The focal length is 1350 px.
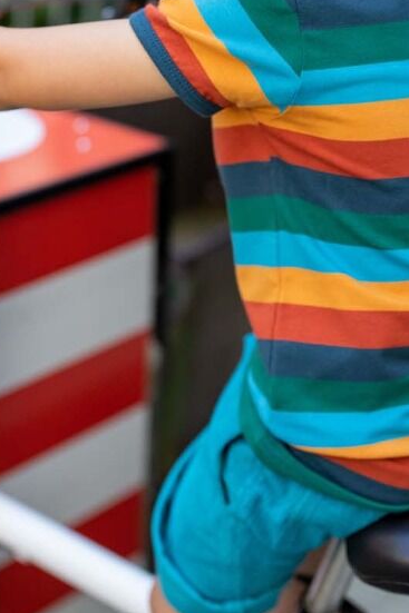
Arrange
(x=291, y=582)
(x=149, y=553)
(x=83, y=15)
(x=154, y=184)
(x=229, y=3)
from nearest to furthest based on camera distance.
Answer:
(x=229, y=3) → (x=291, y=582) → (x=154, y=184) → (x=149, y=553) → (x=83, y=15)

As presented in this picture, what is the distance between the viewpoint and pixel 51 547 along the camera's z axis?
1733 millimetres

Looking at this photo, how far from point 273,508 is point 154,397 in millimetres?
1148

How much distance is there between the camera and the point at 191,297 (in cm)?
239

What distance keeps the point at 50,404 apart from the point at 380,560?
2.70ft

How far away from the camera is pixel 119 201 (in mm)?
1979

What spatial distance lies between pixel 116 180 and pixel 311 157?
0.78m

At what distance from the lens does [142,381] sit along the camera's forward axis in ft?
7.14

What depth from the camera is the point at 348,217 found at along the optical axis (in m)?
1.22

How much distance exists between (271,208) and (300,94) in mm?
146

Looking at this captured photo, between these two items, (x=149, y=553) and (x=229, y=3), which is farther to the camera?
(x=149, y=553)

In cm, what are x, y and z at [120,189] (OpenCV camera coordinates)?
(-12, -17, 197)

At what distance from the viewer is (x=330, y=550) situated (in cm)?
144

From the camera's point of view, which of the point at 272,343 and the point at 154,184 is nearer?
the point at 272,343

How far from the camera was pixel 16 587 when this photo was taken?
2.09m

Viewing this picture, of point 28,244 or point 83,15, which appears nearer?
point 28,244

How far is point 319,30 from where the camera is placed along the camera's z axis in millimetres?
1128

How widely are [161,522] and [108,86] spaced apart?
1.76 feet

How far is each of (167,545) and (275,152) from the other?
0.46 meters

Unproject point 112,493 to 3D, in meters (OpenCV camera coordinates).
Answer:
(-0.15, 0.31, 2.22)

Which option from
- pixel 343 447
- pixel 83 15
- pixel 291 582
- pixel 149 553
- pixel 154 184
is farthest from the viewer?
pixel 83 15

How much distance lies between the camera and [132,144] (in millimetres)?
2015

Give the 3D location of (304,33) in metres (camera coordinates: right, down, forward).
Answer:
(0.08, -0.23, 1.12)
